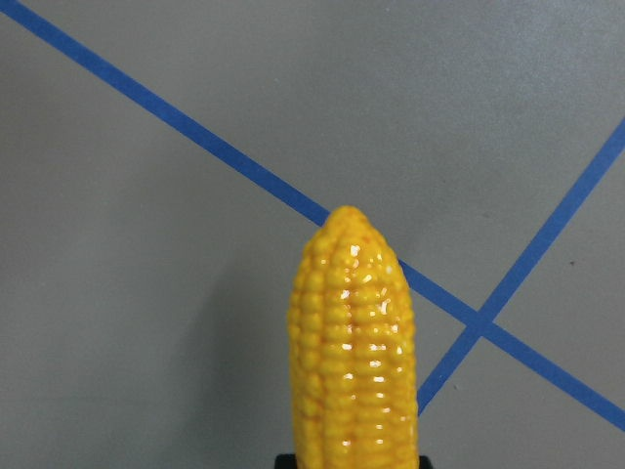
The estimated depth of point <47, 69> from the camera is 255 mm.
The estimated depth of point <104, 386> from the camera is 274 mm.
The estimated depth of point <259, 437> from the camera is 272 mm.
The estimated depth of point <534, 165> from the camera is 245 mm.
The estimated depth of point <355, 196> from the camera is 253 mm.
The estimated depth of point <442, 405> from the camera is 263 mm.
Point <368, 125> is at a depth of 248 mm.
